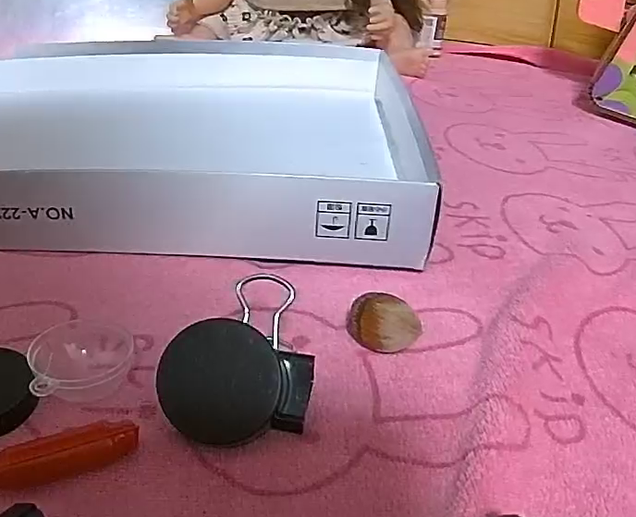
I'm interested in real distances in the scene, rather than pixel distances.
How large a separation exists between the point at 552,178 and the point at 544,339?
0.170 m

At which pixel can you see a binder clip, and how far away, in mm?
[293,384], 183 mm

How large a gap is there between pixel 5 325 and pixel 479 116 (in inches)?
13.74

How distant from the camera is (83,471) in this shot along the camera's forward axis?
165 mm

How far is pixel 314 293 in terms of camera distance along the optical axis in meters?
0.247

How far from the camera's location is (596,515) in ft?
0.544

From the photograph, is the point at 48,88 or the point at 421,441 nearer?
the point at 421,441

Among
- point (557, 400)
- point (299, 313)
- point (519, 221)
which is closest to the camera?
point (557, 400)

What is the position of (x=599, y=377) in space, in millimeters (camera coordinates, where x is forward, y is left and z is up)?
(218, -96, -38)

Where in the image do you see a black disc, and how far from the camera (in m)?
(219, 396), 0.173 m

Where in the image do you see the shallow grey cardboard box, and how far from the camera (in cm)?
(97, 220), 25.0 cm

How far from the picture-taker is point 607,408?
20.4 cm

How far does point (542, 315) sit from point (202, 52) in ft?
0.994

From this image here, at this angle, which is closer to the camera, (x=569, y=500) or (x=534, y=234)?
(x=569, y=500)

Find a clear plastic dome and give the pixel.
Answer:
[83, 359]

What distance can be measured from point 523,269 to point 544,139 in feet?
0.625

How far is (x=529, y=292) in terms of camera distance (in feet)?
0.846

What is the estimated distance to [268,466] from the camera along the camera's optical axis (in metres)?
0.174

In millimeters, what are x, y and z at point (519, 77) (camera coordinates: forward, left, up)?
(578, -177, 163)

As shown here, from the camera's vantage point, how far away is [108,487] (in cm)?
16.3

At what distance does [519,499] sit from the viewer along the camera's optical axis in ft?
0.556
